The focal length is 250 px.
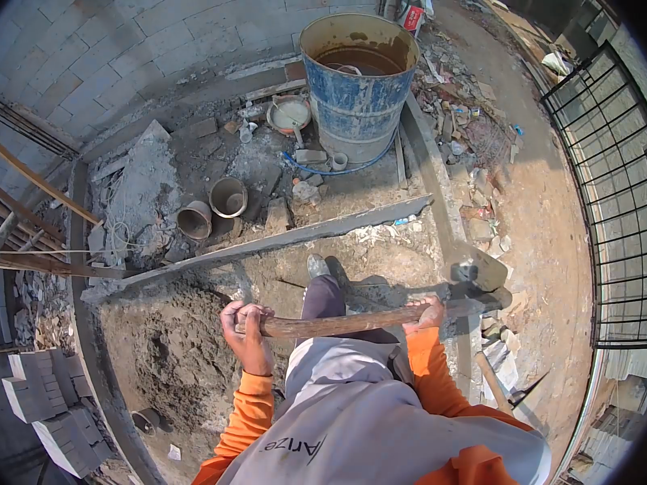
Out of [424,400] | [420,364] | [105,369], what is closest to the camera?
[424,400]

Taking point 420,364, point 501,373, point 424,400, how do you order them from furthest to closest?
point 501,373 > point 420,364 > point 424,400

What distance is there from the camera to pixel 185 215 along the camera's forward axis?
4.701 feet

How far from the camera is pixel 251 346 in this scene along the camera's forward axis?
37.0 centimetres

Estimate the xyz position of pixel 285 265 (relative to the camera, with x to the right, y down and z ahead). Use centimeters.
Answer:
(-23.2, 14.4, 152.3)

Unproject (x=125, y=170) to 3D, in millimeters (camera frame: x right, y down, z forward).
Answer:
(-1790, -657, 1666)

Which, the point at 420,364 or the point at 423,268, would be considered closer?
the point at 420,364

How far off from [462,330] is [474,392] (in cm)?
49.6

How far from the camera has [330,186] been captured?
5.613ft

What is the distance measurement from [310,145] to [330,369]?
1.669 meters

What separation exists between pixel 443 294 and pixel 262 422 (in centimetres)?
142.8

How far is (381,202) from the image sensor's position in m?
1.713

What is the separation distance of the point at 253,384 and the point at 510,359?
163.1 centimetres

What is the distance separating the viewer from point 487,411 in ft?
0.945

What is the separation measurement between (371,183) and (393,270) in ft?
2.132

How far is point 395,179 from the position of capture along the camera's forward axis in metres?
1.770

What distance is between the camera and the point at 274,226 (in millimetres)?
1552

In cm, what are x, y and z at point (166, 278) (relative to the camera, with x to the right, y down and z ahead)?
(-116.2, 27.2, 158.1)

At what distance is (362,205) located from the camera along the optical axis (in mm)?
1706

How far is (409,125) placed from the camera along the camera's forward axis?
157.8cm

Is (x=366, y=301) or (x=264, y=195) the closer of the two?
(x=366, y=301)

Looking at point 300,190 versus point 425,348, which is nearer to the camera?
point 425,348

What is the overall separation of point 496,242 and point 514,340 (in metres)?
0.824
